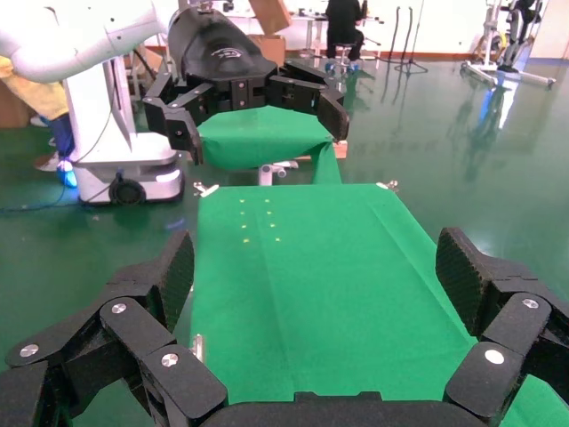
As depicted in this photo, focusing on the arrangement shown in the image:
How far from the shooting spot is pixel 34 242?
1723 mm

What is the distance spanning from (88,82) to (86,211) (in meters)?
0.636

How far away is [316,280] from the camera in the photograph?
0.783 meters

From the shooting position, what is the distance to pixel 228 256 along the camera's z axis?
2.720 feet

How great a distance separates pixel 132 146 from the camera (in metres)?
1.829

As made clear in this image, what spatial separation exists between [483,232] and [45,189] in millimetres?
2331

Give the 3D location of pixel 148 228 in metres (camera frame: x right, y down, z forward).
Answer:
(-0.627, 0.068, 1.803)

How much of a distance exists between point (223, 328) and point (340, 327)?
20.3cm

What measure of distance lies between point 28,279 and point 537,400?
1.689m

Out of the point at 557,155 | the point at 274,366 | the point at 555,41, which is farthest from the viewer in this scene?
the point at 555,41

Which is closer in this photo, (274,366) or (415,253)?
(274,366)

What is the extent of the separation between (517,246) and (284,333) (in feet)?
5.308

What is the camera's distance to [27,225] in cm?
183.9

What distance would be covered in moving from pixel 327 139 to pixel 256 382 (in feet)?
3.263

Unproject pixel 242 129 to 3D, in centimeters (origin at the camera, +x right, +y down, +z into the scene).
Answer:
(-15.5, -30.9, 143.4)

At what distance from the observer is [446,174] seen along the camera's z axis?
2431mm

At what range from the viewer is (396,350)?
63.8 centimetres

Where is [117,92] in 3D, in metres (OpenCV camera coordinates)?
(-0.738, -0.538, 1.729)

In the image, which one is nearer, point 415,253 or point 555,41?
point 415,253

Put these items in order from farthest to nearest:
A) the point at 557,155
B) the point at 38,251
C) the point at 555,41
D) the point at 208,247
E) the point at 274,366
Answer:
the point at 555,41, the point at 557,155, the point at 38,251, the point at 208,247, the point at 274,366

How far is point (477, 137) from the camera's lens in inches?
115.01

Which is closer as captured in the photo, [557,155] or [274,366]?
[274,366]

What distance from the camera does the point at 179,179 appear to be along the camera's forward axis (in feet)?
6.350
